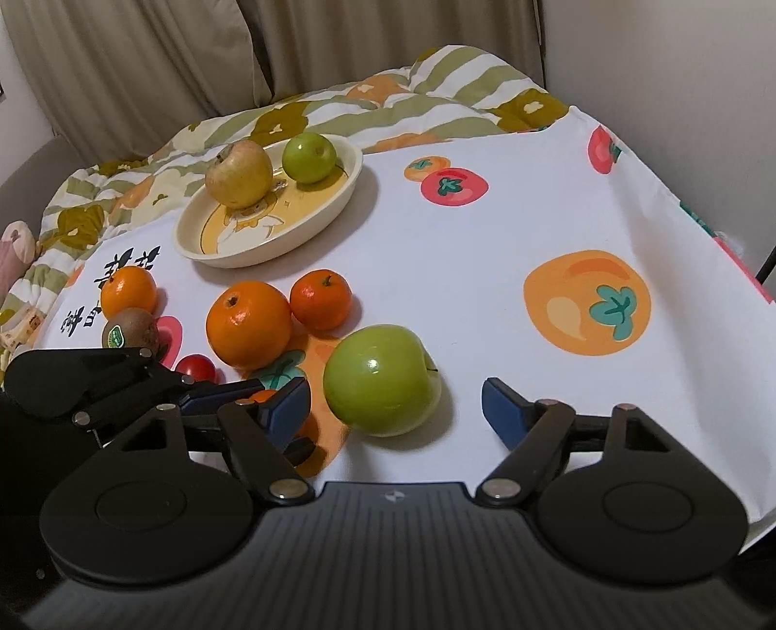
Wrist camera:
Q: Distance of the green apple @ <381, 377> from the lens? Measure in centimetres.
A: ~14.8 centimetres
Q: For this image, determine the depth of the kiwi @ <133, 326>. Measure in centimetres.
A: ~22.8 centimetres
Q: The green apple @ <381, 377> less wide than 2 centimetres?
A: no
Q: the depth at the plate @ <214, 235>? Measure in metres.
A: ~0.334 metres
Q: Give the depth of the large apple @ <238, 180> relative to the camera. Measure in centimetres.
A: ~31.2 centimetres
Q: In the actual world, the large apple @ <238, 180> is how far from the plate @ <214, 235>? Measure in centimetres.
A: ~6.3 centimetres
